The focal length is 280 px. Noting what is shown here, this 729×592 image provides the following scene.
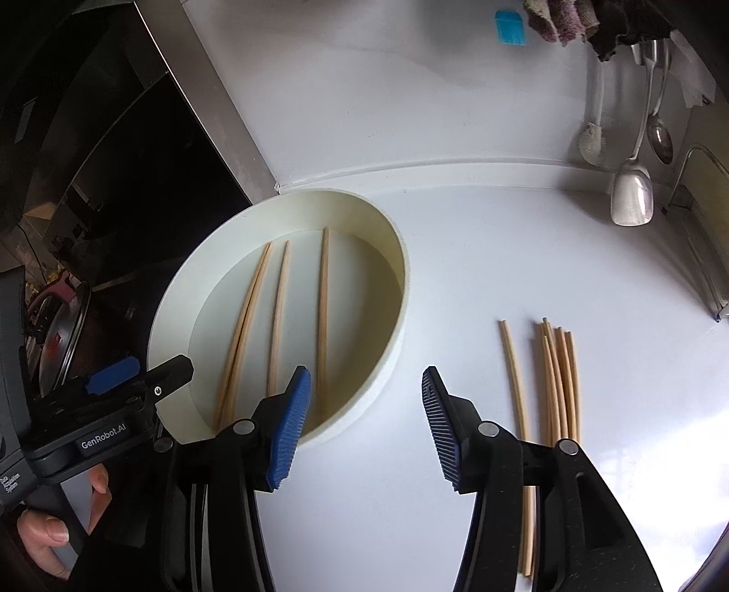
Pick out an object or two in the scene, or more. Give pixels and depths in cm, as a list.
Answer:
- counter (456,273): 28.6 cm

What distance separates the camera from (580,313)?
0.224 meters

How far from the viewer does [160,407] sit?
7.72 inches

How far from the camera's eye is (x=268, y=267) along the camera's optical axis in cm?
32.5

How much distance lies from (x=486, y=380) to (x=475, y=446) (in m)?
0.170

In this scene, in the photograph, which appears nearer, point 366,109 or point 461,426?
point 461,426

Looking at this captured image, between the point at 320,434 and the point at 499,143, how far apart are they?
0.391 m

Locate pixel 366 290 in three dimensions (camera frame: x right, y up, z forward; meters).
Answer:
(0.000, 0.019, 0.271)

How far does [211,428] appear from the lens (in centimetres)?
23.0

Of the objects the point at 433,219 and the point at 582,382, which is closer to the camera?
the point at 582,382

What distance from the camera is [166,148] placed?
242 millimetres

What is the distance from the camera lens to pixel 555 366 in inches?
8.05

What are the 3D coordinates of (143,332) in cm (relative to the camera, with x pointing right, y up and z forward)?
(-33.5, -3.2, 32.2)

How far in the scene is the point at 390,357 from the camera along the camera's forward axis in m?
0.176

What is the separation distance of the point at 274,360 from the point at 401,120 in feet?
1.054

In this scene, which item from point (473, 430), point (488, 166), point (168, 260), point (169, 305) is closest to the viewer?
point (473, 430)

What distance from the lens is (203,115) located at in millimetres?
227

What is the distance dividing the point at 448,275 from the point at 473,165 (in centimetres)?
17.4
